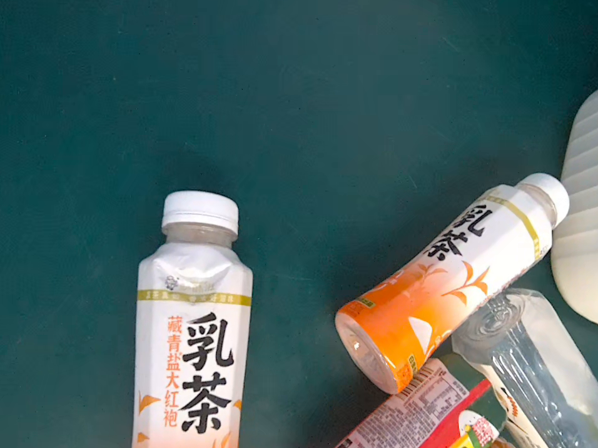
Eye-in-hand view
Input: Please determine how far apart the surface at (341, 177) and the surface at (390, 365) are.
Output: 12.7 cm
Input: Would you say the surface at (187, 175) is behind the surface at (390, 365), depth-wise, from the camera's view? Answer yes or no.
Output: yes
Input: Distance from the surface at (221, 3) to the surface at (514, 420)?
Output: 31.5 cm
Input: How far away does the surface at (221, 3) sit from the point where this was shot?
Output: 29.6 cm
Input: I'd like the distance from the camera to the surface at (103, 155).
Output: 26.6 cm
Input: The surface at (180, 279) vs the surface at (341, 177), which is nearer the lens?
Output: the surface at (180, 279)
